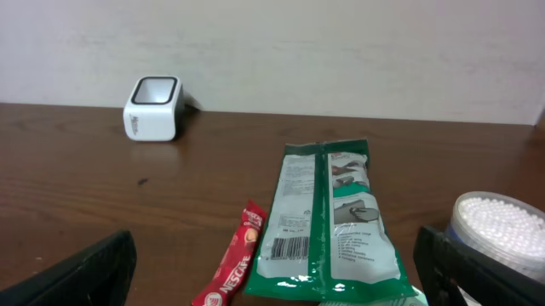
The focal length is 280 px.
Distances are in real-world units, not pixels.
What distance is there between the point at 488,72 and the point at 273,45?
44.1 centimetres

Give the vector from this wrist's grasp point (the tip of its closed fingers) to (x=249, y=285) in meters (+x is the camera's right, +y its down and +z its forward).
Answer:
(-0.018, 0.084, 0.151)

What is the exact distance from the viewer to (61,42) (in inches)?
22.51

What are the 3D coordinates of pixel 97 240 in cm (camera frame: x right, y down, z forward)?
(-19.2, 9.9, 30.6)

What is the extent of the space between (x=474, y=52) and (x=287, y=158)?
1.443 ft

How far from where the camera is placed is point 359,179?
1.120ft

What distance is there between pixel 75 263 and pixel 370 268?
23.0 cm

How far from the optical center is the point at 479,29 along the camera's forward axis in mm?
520

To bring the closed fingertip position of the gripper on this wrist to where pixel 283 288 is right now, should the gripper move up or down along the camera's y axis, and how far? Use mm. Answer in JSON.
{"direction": "down", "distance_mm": 84}

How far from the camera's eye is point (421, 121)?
61.1cm

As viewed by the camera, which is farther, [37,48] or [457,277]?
[37,48]

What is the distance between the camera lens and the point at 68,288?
0.228 feet

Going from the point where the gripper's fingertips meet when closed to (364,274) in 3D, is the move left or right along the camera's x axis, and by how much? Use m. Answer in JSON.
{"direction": "right", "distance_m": 0.082}

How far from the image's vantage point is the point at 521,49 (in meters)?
0.534

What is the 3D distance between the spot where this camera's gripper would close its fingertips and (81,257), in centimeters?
5.6

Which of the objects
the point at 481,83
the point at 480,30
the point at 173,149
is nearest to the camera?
the point at 173,149

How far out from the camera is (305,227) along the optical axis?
29.5 cm

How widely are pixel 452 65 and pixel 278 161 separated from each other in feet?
1.374

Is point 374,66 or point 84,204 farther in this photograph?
point 374,66

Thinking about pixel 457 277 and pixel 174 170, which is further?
pixel 174 170

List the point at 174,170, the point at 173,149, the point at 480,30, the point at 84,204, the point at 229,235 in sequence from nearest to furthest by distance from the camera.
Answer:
the point at 229,235, the point at 84,204, the point at 174,170, the point at 173,149, the point at 480,30

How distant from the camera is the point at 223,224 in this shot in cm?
33.1

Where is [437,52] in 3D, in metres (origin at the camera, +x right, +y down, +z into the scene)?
(0.333, -0.198, 0.545)

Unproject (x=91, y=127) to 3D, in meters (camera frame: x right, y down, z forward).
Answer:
(-0.354, -0.047, 0.544)

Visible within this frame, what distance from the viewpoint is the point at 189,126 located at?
0.559 metres

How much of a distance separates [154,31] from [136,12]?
46mm

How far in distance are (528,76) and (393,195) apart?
44.8 centimetres
